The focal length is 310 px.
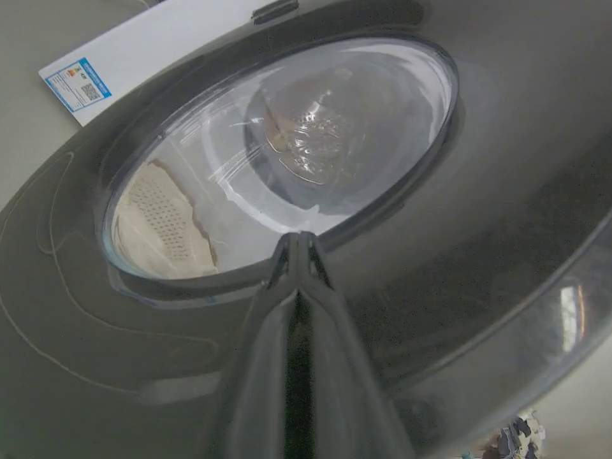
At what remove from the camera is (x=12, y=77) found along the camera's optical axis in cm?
48.7

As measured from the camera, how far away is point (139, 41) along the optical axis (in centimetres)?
45.9

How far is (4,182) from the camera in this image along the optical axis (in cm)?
46.9

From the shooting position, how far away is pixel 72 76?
0.518 metres

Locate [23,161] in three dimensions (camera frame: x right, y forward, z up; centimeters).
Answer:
(-47.1, 49.7, 11.3)

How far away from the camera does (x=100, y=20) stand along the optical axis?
53.5 cm

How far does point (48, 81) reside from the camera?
53.7cm

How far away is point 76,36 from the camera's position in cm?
54.8

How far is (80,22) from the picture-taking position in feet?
1.786

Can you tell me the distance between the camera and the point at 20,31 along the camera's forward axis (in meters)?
0.499
